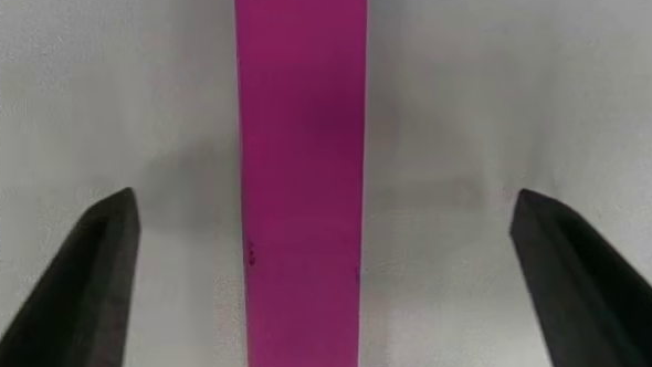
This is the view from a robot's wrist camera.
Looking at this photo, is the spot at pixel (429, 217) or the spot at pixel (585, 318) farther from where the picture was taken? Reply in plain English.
Of the two, the spot at pixel (429, 217) and the spot at pixel (585, 318), the farther is the spot at pixel (429, 217).
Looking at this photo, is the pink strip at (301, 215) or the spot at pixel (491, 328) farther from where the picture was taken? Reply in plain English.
Of the two, the pink strip at (301, 215) and the spot at pixel (491, 328), the farther is the spot at pixel (491, 328).
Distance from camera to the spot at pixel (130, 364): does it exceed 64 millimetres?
yes
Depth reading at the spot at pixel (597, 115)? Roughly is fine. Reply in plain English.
Relative to the camera, the spot at pixel (597, 115) sits at a depth of 129 millimetres.
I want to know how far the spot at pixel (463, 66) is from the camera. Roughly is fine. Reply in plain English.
The scene depth at the spot at pixel (463, 66) is 125 millimetres.
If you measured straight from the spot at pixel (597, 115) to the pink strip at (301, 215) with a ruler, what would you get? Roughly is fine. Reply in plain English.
The pink strip at (301, 215) lies at a distance from the spot at pixel (597, 115) of about 55 millimetres.
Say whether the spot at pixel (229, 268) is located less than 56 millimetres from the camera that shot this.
no
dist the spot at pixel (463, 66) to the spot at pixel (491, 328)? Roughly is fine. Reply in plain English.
The estimated distance from the spot at pixel (491, 328) to the spot at pixel (463, 66) is 52 millimetres.
